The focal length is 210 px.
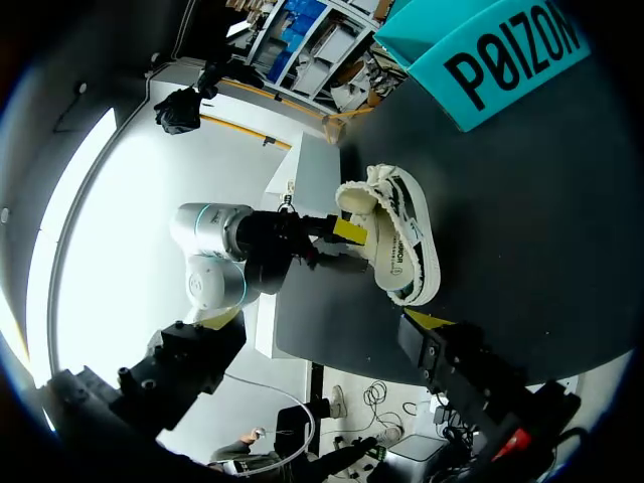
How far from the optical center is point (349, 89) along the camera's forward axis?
2012 mm

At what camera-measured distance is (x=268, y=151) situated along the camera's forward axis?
73.57 inches

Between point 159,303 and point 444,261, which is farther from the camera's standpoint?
point 159,303

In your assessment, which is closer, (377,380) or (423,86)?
(423,86)

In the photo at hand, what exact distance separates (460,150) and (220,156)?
6.149 feet

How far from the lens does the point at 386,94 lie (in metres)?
1.510

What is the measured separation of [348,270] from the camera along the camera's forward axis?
464mm

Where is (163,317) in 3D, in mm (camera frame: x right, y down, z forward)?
(-1170, 565, 1137)

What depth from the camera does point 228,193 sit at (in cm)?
161.4

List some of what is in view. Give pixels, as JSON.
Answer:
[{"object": "shoe", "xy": [403, 243]}]

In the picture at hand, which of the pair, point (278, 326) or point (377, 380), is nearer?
point (278, 326)

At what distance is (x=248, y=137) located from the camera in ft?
5.872

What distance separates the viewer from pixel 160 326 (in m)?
1.103

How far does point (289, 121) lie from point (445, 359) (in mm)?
2437

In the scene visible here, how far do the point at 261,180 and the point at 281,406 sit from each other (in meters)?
1.985

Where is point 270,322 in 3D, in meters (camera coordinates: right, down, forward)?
(-0.332, 0.506, 1.202)

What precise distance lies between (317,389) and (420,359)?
6.354 ft

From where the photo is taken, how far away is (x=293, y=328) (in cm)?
62.7
